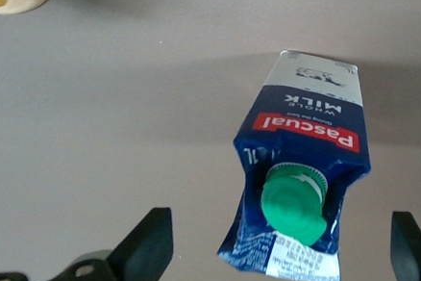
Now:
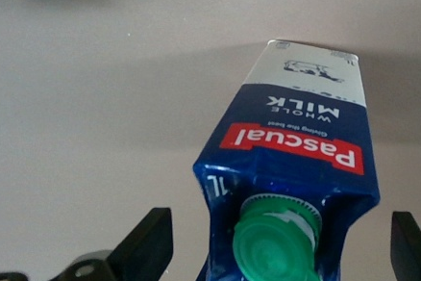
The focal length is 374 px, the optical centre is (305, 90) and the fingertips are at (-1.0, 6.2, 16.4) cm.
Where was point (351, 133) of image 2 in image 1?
[350, 123]
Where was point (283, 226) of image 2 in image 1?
[300, 185]
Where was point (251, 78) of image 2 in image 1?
[270, 80]
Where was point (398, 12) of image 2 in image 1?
[393, 28]
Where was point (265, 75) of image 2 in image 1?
[281, 79]
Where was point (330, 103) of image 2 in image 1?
[334, 102]
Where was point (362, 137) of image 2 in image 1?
[359, 127]
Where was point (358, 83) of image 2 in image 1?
[356, 87]
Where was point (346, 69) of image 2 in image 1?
[347, 77]
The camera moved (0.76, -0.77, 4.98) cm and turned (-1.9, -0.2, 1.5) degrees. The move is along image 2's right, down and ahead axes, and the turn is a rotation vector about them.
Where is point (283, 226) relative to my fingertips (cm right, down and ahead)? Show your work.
Same point in image 1: (300, 185)
Lens distortion: small
With the camera's turn undone = (300, 185) rotated by (1.9, 0.2, -1.5) degrees = (304, 172)
Disparity in y = 172 - 226 = -54 px
Pixels from centre = 172 - 90 = 82 px
Depth = (focal length * move down - pixels from centre * move ahead) / disparity = (374 * (-0.77) - 82 * 4.98) / (-54) = (-287.98 - 408.36) / (-54) = -696.34 / (-54) = 12.9 cm
Right of the camera = (x - centre x) * depth / focal length = (283 - 305) * 12.9 / 374 = -0.8 cm
Down from the camera = (y - centre y) * depth / focal length = (226 - 90) * 12.9 / 374 = 4.7 cm
Offset = (right, down, depth) - fingertips = (-0.8, 4.7, 12.9) - (-1.0, 6.2, 16.4) = (0.2, -1.5, -3.5) cm
Between the fingers? maybe
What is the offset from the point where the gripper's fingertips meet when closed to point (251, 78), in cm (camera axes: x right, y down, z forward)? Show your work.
Same point in image 1: (270, 80)
Lens distortion: small
With the camera's turn undone = (270, 80) rotated by (1.9, 0.2, -1.5) degrees = (271, 68)
Disparity in x = 271 - 251 = 20 px
Pixels from centre = 271 - 305 = -34 px
Depth = (focal length * move right - pixels from centre * move ahead) / disparity = (374 * 0.76 - (-34) * 4.98) / 20 = (284.24 - (-169.32)) / 20 = 453.56 / 20 = 22.7 cm
Right of the camera = (x - centre x) * depth / focal length = (251 - 305) * 22.7 / 374 = -3.3 cm
Down from the camera = (y - centre y) * depth / focal length = (78 - 90) * 22.7 / 374 = -0.7 cm
Offset = (right, down, depth) - fingertips = (-3.3, -0.7, 22.7) - (-1.0, 6.2, 16.4) = (-2.3, -6.9, 6.3) cm
Between the fingers? no
